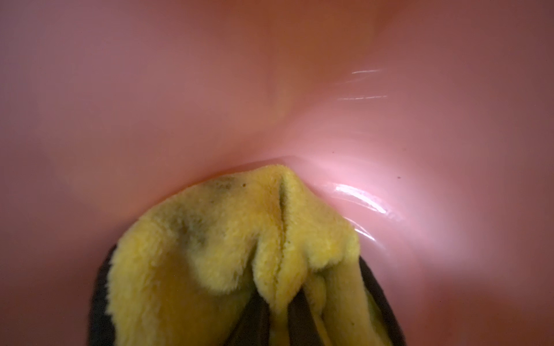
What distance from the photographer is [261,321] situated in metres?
0.070

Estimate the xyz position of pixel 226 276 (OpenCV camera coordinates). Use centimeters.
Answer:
(-2.1, 4.2, 8.5)

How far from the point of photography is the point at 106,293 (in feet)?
0.232

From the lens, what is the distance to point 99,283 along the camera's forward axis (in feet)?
0.237

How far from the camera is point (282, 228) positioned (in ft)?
0.314

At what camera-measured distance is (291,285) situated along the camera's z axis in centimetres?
8.2

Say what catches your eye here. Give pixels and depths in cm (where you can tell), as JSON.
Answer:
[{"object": "bucket", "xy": [210, 90]}, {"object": "yellow fluffy cloth", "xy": [239, 233], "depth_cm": 8.8}]

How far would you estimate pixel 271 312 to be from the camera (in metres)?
0.078

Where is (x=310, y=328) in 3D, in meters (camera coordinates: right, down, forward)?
(0.012, 0.051, 0.068)

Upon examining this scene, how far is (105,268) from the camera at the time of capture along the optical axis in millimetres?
74

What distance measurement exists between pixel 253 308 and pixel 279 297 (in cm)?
1.1

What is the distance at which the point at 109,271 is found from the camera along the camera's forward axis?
0.073 meters

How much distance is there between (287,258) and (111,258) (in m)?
0.071
